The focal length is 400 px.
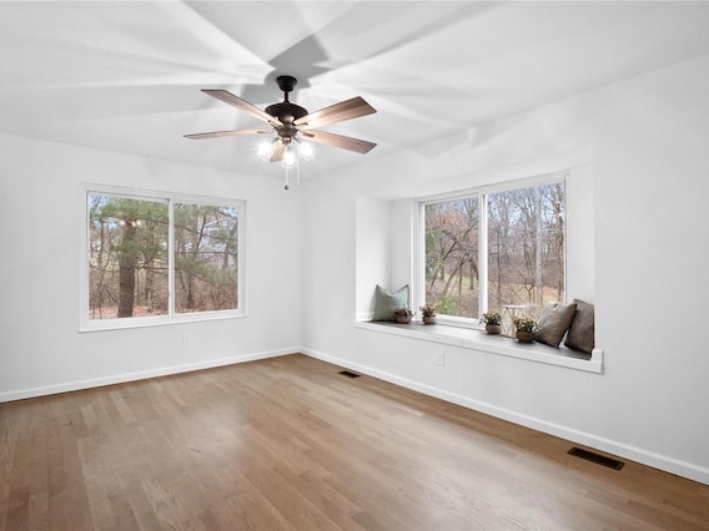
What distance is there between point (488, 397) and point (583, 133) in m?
2.15

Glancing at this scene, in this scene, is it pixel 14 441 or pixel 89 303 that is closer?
pixel 14 441

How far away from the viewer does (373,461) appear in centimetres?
252

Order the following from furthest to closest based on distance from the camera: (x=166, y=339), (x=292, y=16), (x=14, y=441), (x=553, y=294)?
(x=166, y=339), (x=553, y=294), (x=14, y=441), (x=292, y=16)

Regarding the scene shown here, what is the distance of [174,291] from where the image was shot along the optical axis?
15.1 ft

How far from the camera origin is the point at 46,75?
246cm

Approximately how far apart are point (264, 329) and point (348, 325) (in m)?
1.22

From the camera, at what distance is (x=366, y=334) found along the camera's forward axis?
4.55m

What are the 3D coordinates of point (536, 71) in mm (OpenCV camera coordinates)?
(1129, -1209, 2501)

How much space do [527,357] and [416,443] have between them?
3.60 ft

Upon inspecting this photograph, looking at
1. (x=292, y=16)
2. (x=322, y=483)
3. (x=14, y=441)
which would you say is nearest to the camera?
(x=292, y=16)

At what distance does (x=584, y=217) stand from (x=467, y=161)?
1087mm

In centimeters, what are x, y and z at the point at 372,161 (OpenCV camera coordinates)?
(20, -117, 445)

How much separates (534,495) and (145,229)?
4.35 metres

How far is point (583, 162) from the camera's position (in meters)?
3.25

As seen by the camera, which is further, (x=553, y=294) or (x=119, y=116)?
(x=553, y=294)

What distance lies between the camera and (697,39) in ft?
7.15

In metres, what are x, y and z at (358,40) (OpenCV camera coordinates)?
(0.02, -1.20, 2.11)

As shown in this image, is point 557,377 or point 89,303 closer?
point 557,377

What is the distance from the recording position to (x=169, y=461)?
2.49 metres

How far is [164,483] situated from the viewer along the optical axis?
2.25 meters

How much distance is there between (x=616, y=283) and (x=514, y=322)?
942mm

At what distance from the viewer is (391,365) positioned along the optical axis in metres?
4.25
